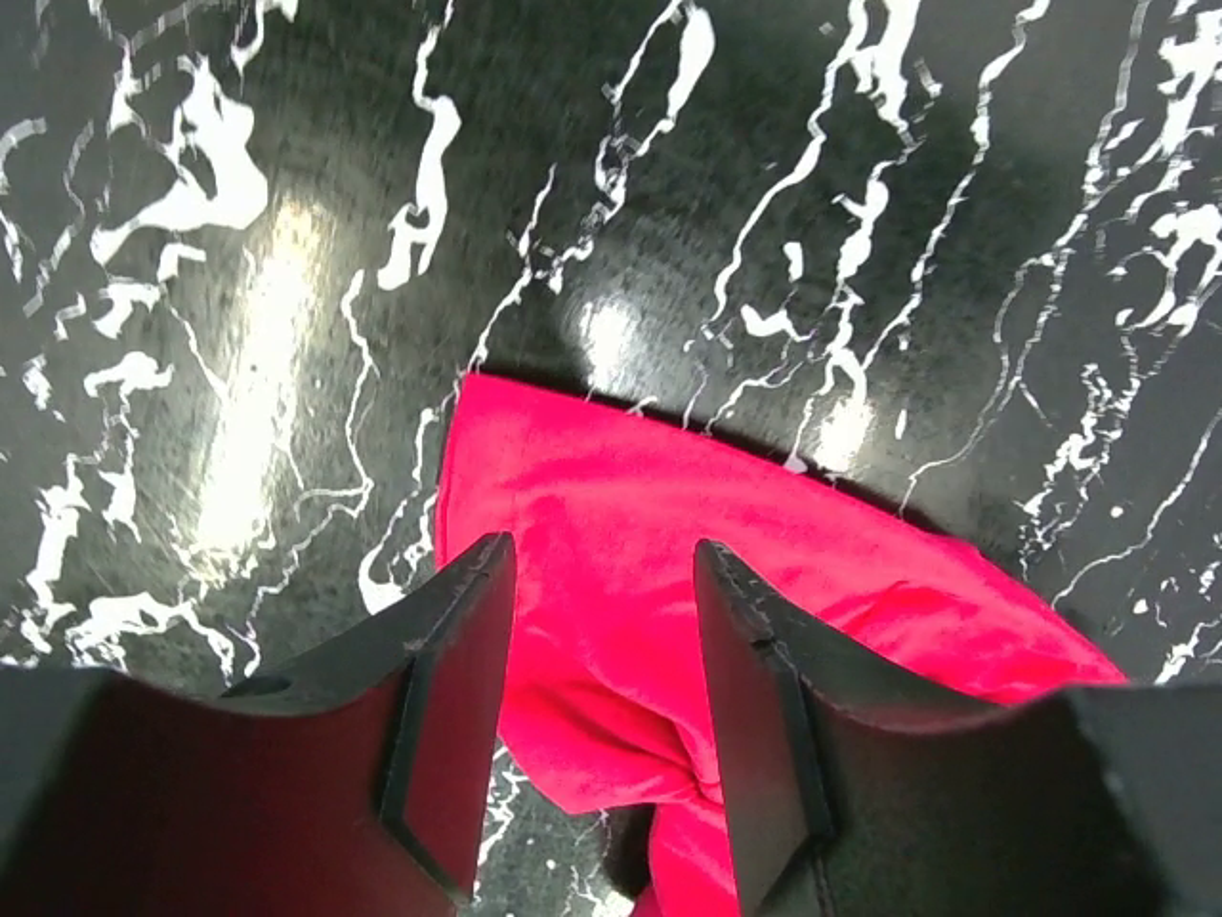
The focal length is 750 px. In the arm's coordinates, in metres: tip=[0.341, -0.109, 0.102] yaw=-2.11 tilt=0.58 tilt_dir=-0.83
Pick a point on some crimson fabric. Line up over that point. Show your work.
Crimson fabric: at (608, 495)
Going straight down, the gripper lands at: (557, 446)
Gap right in the image ≈ 0.017 m
Gap up in the image ≈ -0.018 m
Image right, in the arm's axes = (cos(yaw), sin(yaw)) = (cos(-2.11), sin(-2.11)) = (-0.513, -0.858)
Image up, in the arm's axes = (-sin(yaw), cos(yaw)) = (0.858, -0.513)
Move = gap right · image right + gap up · image up = 0.017 · (-0.513, -0.858) + (-0.018) · (0.858, -0.513) = (-0.024, -0.005) m
Goal = tip + move = (0.341, -0.109) + (-0.024, -0.005) = (0.317, -0.114) m
Distance to move = √((-0.024)² + (-0.005)²) = 0.025 m
Lined up already (within 0.02 m)? 0.025 ≥ 0.02, so no
